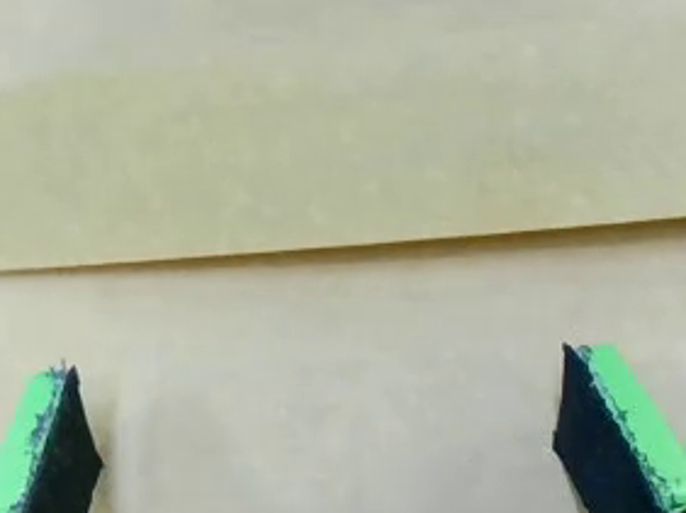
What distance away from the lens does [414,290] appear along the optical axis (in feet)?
0.516

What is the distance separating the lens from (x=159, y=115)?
180 millimetres

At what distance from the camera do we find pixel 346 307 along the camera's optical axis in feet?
0.516

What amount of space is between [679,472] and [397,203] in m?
0.079

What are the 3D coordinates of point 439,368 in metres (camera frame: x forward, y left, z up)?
(0.150, -0.016, -0.019)

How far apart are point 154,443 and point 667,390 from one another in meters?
0.089

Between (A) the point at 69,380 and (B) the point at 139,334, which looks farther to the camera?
(B) the point at 139,334

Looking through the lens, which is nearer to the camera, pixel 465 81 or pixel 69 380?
pixel 69 380

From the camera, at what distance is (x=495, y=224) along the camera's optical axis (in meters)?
0.158

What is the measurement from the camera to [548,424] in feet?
0.469

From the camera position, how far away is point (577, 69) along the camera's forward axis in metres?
0.172

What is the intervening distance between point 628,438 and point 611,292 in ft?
0.157

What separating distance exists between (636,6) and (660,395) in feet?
0.277

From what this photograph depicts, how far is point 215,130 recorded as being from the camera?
0.177 metres

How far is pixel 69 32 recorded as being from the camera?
7.70 inches

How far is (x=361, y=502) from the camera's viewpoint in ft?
0.465

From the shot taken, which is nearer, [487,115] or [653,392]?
[653,392]

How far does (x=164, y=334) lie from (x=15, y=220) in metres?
0.043

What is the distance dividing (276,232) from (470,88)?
0.048m

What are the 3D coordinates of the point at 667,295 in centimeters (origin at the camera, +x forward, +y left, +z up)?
(15.0, -5.8, -0.8)

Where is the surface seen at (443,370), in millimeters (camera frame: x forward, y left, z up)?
(150, -17, -20)
